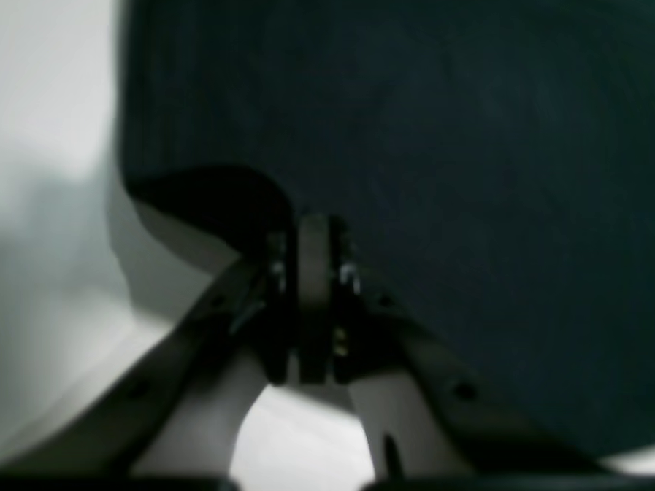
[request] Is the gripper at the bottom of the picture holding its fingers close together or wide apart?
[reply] Close together
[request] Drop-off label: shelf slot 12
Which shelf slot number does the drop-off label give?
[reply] The drop-off label gives shelf slot 12.
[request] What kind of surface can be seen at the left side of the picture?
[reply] A plain, pale surface
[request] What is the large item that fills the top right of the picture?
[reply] A dark cloth
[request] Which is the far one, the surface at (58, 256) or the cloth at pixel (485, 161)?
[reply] That would be the cloth at pixel (485, 161).
